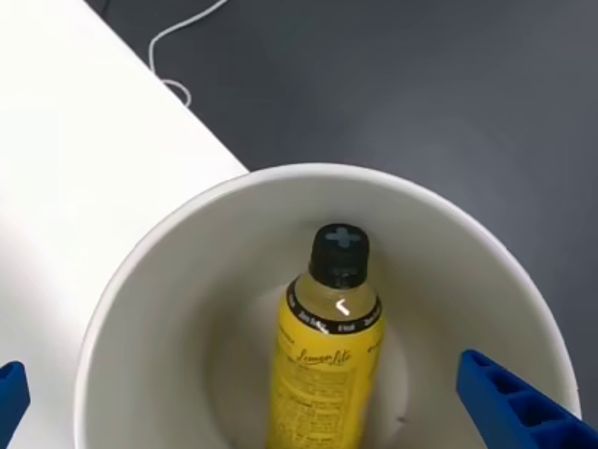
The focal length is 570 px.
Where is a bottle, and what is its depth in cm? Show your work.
Location: (327, 384)
Edge pixels: (273, 357), (375, 370)
Apparent size = √((375 - 273)² + (370 - 357)²) = 103 px
True size ≈ 6.0 cm
Distance from the camera = focal length · true size / apparent size = 570 · 6.0 / 103 = 33.2 cm
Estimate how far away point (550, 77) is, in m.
1.24
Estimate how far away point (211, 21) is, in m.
1.37
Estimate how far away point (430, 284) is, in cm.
31.3
